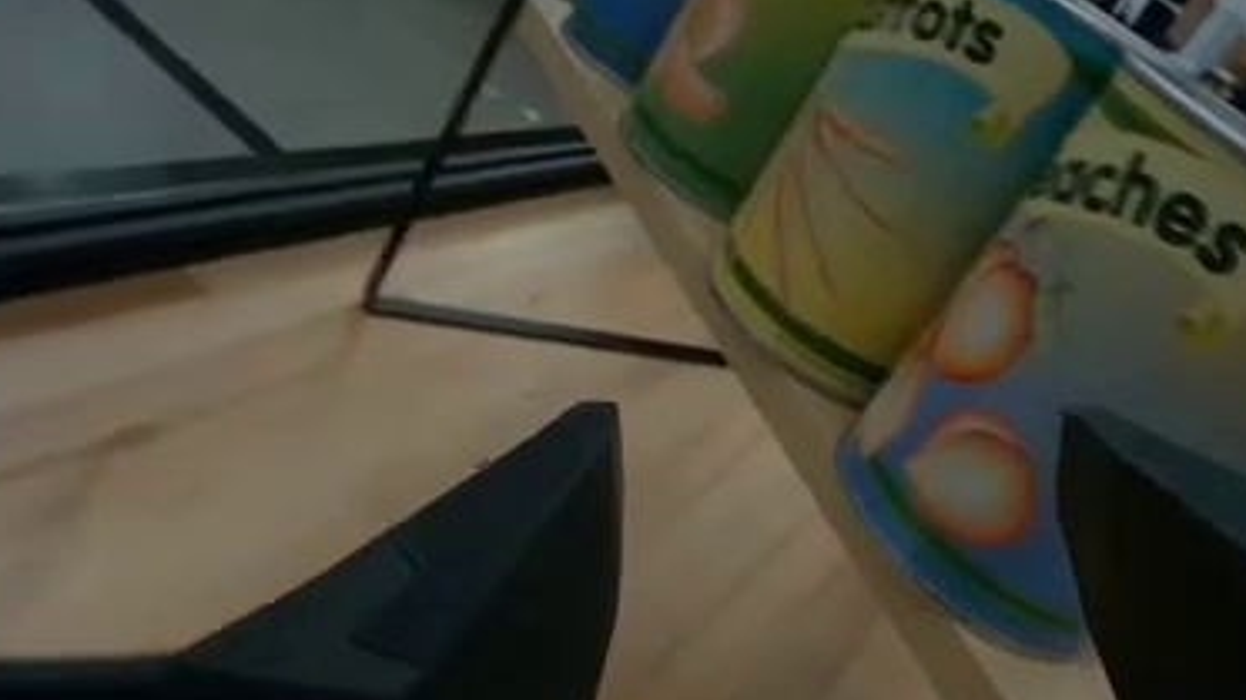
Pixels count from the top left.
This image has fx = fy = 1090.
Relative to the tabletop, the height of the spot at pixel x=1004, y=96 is 22.5 cm.
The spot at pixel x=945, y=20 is 23.0 cm above the tabletop.
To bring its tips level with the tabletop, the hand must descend 20.4 cm.
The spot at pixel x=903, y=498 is 15.9 cm above the tabletop.
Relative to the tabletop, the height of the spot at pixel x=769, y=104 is 18.2 cm.
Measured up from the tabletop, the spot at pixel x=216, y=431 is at 0.0 cm.
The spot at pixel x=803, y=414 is 14.4 cm above the tabletop.
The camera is 25.6 cm above the tabletop.
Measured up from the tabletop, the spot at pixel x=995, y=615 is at 15.6 cm.
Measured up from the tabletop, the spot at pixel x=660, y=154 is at 15.1 cm.
